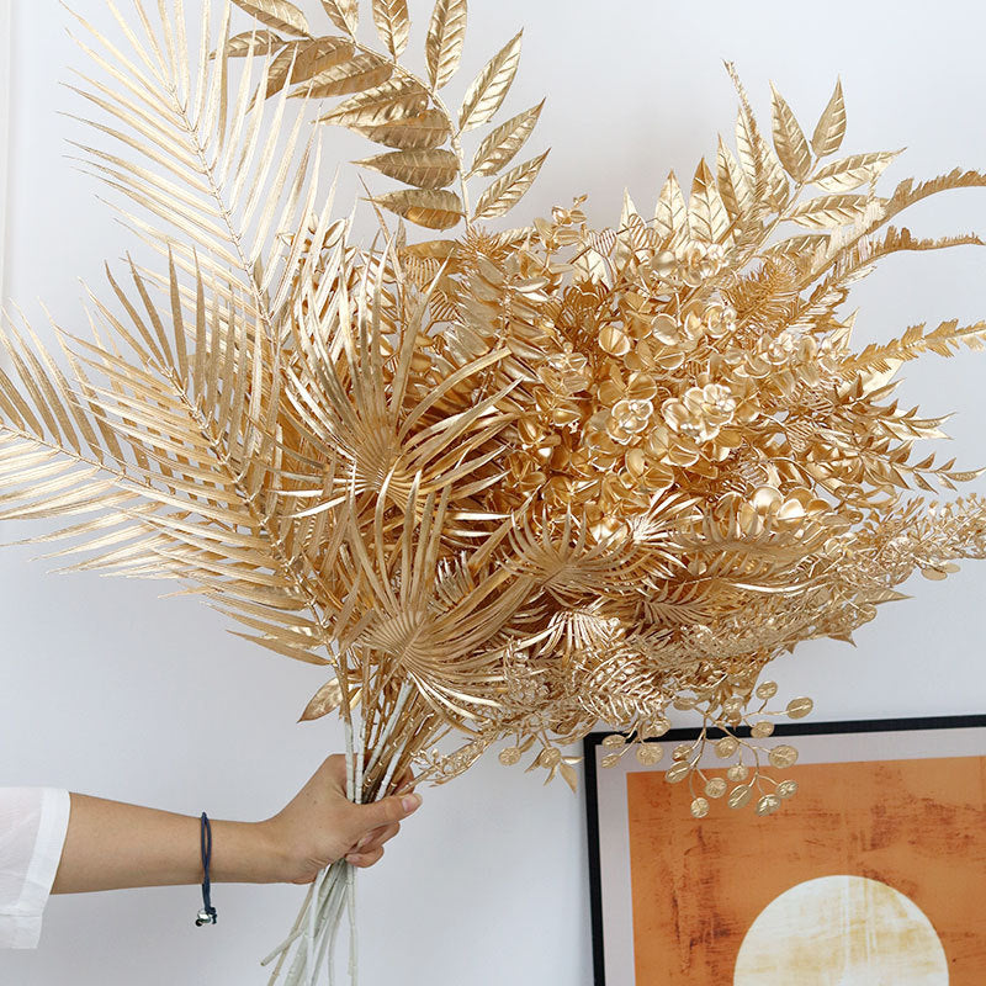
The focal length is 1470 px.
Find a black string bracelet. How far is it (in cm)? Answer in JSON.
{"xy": [206, 859], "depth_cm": 104.2}
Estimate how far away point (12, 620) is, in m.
1.189
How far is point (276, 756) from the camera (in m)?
1.208
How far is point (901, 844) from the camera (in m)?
1.216
